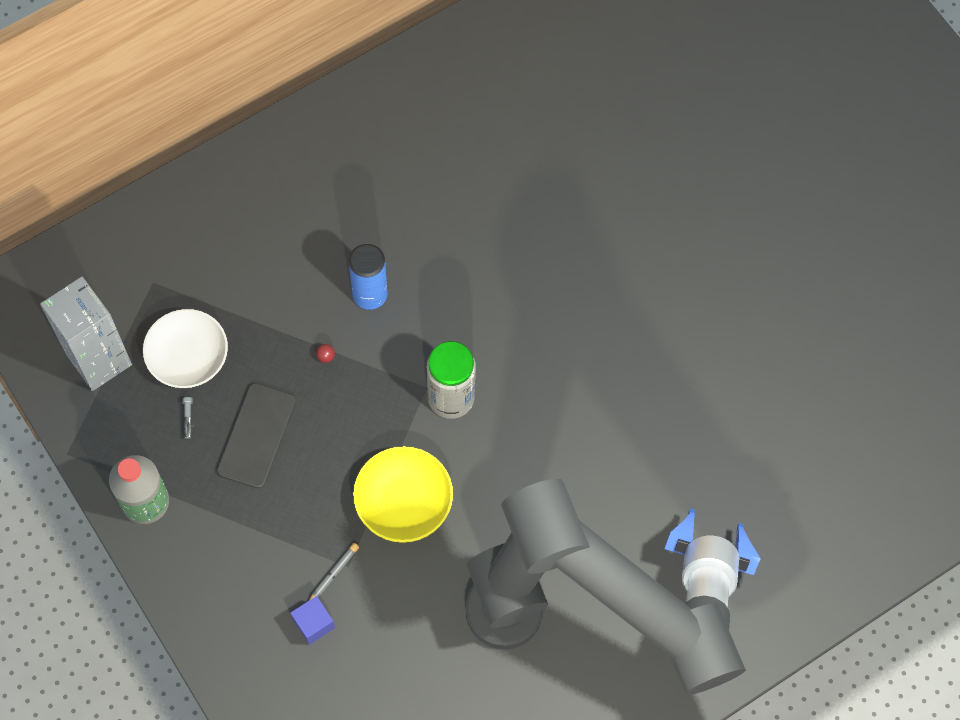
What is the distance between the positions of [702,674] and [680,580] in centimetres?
36.6

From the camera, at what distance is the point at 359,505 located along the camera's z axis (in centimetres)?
282.2

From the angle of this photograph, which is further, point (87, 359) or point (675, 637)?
point (87, 359)

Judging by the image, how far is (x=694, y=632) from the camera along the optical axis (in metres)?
2.47

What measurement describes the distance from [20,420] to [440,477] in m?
1.26

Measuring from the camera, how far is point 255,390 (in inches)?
114.19

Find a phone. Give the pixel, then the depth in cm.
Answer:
[256, 435], 287.6 cm

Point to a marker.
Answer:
(335, 571)

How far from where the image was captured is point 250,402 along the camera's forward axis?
2.89 meters

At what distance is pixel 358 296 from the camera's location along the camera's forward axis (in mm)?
2916

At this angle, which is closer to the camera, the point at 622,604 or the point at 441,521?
the point at 622,604

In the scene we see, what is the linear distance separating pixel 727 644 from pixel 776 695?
1195 mm

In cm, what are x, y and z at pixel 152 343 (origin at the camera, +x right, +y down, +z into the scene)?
(-48.8, -2.5, 291.6)

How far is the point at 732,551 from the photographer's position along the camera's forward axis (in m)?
2.64

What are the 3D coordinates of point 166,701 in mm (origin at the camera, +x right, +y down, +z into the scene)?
(-576, 628, 3599)

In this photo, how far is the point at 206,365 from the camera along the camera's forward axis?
9.570 feet

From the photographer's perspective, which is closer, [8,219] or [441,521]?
[441,521]

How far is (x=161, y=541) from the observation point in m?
2.83

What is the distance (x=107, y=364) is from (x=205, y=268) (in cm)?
22.6
